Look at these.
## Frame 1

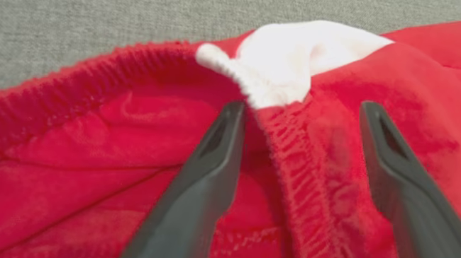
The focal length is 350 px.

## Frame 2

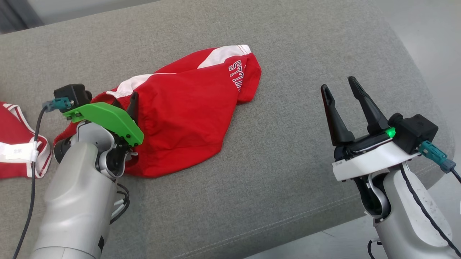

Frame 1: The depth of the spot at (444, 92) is 12.8 cm.
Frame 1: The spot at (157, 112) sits 11.0 cm from the camera.
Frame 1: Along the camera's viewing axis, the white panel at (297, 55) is 11.6 cm out.
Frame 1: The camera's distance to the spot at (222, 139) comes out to 9.0 cm.
